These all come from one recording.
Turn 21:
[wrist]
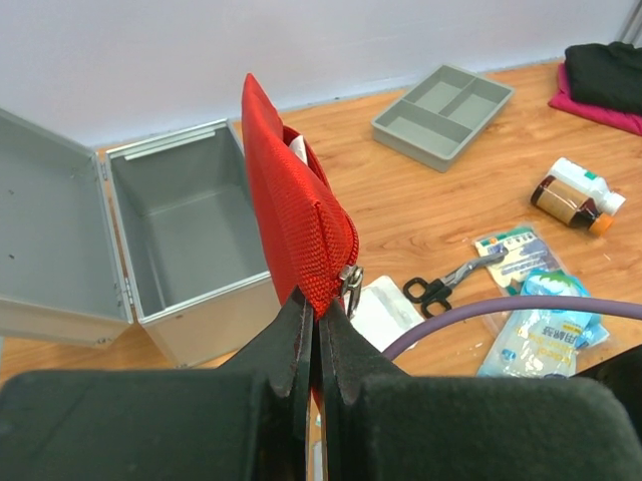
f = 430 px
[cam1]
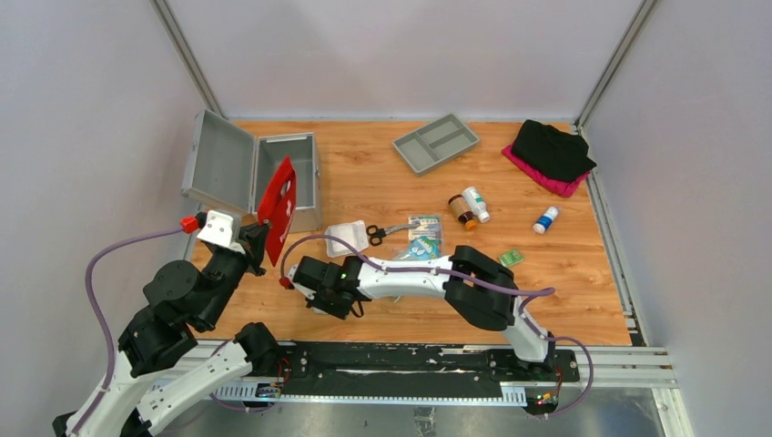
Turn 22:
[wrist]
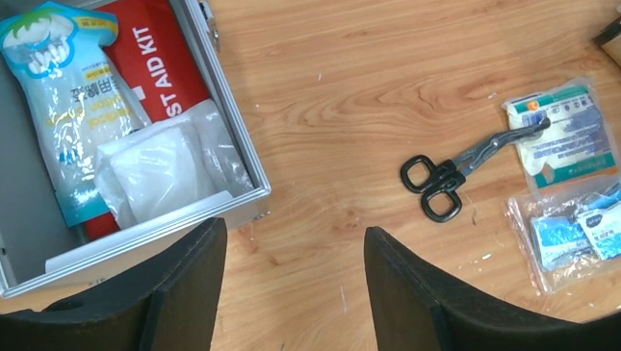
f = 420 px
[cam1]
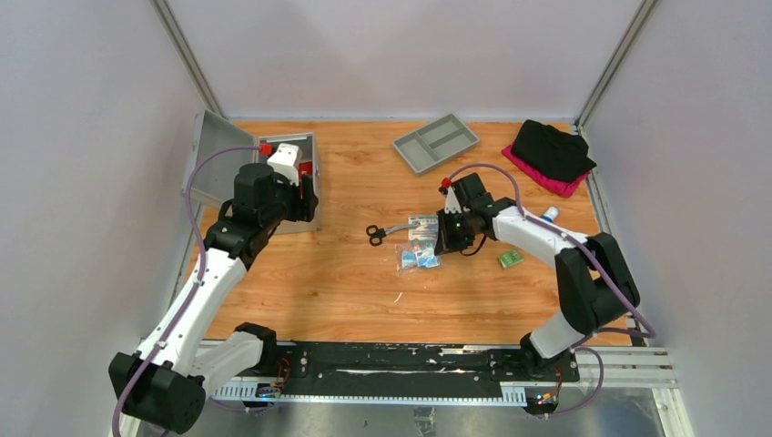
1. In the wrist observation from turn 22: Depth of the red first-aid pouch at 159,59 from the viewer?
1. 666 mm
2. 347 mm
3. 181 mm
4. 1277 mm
2
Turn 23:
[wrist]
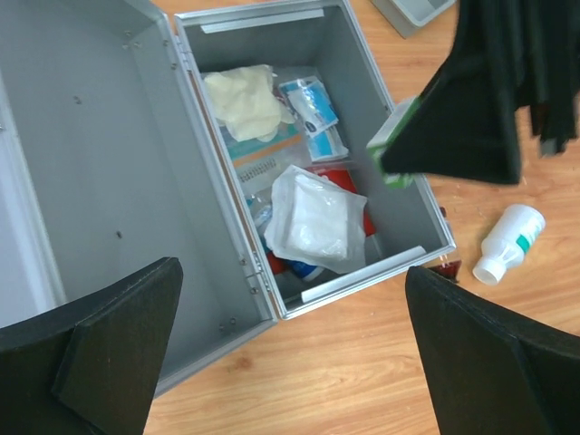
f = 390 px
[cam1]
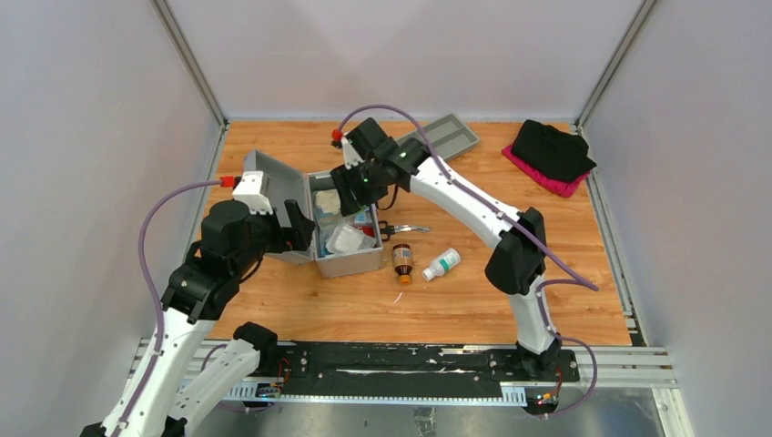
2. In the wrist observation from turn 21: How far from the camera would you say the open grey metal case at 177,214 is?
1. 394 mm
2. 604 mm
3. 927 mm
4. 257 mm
2
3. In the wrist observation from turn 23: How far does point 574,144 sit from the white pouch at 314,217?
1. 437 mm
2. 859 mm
1
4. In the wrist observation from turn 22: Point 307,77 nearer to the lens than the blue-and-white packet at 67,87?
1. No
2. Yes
1
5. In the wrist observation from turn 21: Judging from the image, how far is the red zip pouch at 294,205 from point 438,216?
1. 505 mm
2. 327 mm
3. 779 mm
1
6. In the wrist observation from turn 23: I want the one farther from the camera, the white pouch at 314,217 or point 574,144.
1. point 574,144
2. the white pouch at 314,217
1
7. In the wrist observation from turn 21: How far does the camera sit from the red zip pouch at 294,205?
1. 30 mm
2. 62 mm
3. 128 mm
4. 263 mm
3
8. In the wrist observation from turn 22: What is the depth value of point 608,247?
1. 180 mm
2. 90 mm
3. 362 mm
3
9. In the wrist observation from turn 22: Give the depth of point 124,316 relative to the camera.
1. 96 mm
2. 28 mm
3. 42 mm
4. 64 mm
4
